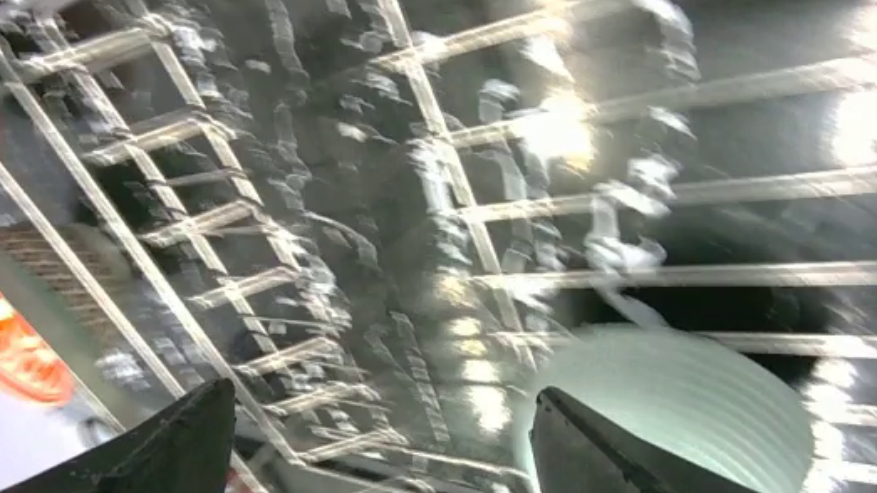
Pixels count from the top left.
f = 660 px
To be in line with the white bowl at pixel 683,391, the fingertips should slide 10 cm to the right.
